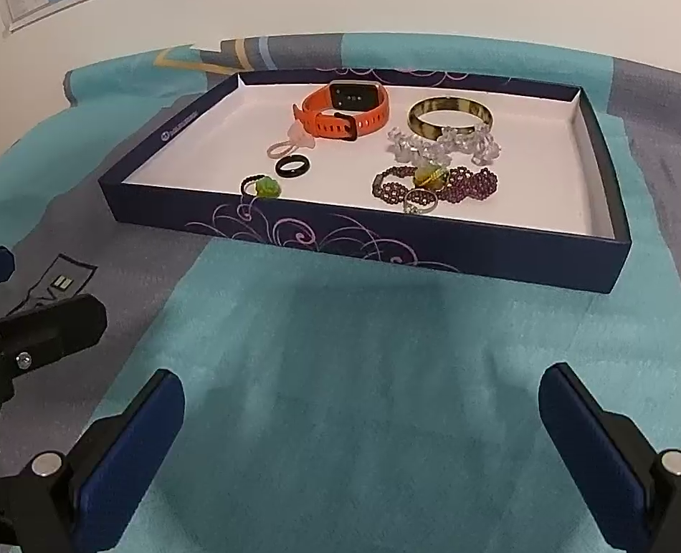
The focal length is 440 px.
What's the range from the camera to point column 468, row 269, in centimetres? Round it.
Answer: 19cm
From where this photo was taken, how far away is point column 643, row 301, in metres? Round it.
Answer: 0.17m
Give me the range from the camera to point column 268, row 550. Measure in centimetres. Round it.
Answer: 12cm
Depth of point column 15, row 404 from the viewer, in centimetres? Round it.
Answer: 17cm
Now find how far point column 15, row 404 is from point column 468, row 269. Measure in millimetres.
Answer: 230mm
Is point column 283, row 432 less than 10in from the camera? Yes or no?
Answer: yes
